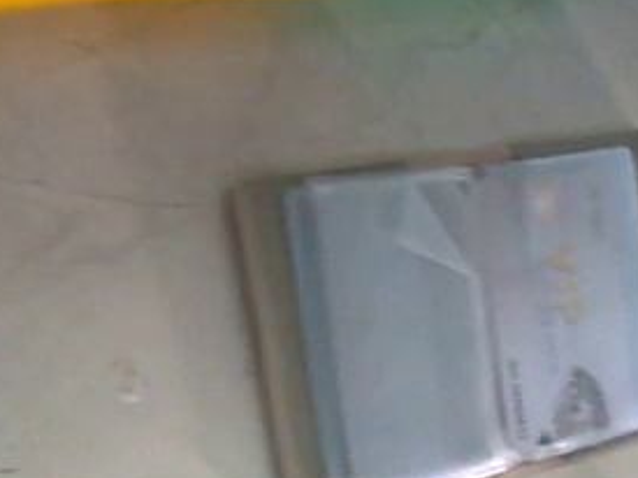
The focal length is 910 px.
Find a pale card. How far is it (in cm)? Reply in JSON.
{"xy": [583, 300], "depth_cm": 29.6}
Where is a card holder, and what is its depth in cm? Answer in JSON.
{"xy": [465, 328], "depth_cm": 27.6}
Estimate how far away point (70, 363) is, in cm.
24.3
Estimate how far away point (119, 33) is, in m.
0.248
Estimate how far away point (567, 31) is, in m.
0.305
